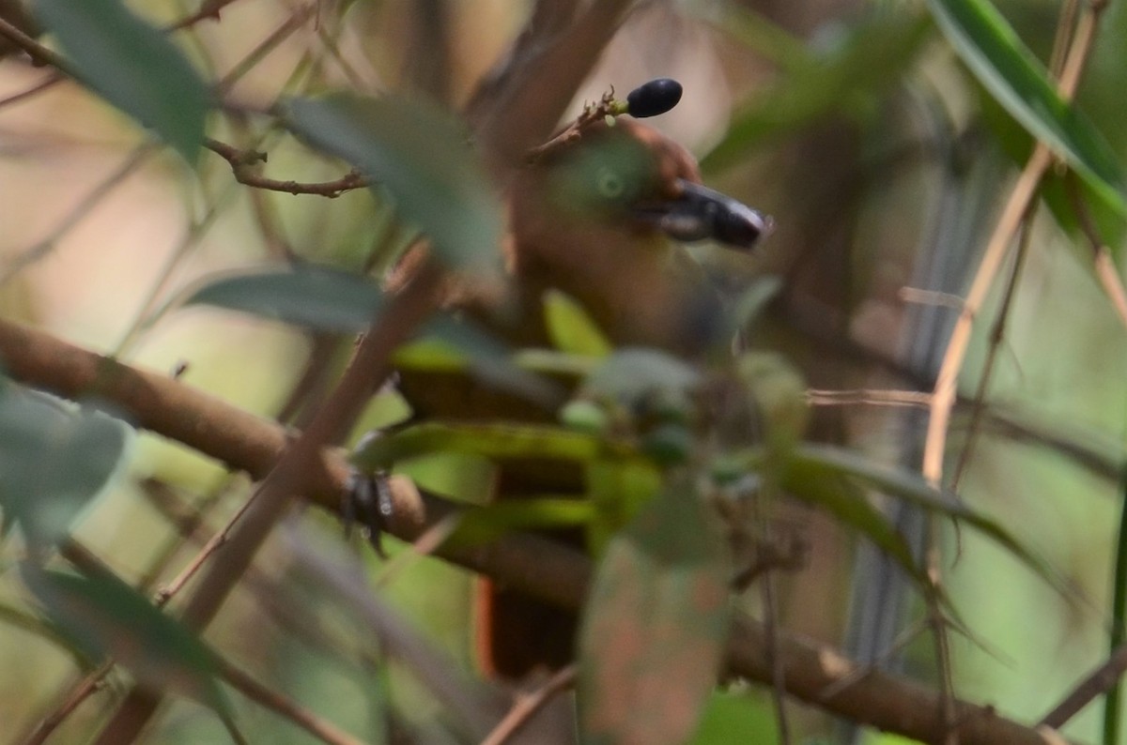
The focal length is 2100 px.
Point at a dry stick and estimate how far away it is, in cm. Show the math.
Pixel: (992, 354)
Edges: (956, 489), (1035, 203)
Apparent span = sqrt((1035 - 956)^2 + (489 - 203)^2) = 297 px
True span ≈ 10.6 cm
Depth = focal length * true span / apparent span = 2100 * 10.6 / 297 = 74.9 cm
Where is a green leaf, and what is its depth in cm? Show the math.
Pixel: (922, 498)
Edges: (805, 445), (1072, 588)
Apparent span = sqrt((1072 - 805)^2 + (588 - 445)^2) = 303 px
True span ≈ 9.7 cm
Depth = focal length * true span / apparent span = 2100 * 9.7 / 303 = 67.2 cm
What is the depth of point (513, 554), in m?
0.771
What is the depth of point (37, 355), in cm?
67.7
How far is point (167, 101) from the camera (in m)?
0.466
